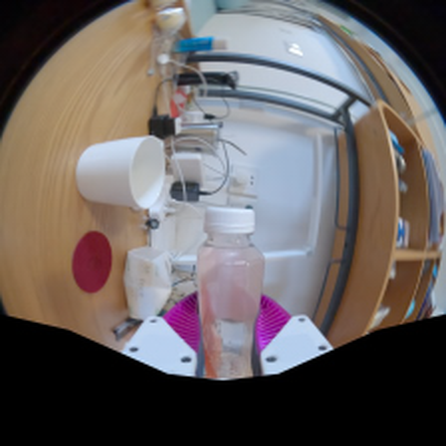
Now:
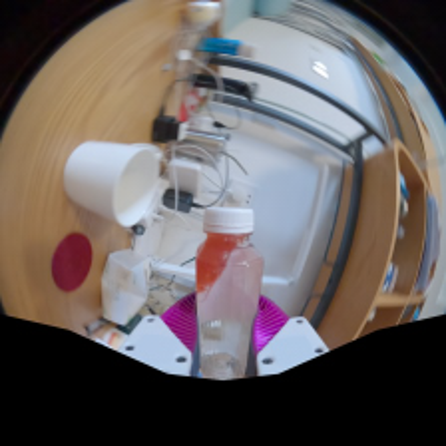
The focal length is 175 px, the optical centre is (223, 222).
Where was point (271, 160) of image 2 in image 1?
[266, 140]
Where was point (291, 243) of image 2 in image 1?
[301, 215]
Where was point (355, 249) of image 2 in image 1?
[363, 209]
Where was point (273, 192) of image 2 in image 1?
[274, 169]
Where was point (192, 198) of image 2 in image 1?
[198, 187]
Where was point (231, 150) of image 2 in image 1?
[227, 136]
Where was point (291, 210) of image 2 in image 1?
[295, 183]
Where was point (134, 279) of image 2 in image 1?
[156, 271]
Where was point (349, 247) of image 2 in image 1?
[357, 208]
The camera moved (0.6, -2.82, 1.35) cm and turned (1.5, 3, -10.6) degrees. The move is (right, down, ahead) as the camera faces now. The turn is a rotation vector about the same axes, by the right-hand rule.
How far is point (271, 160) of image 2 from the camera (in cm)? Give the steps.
Match in image 1: (266, 140)
Lens distortion: too large to triangulate
Estimated depth ~ 47.2 cm
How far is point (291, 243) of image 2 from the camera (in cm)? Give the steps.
Match in image 1: (301, 215)
Lens distortion: too large to triangulate
Estimated depth ~ 47.8 cm
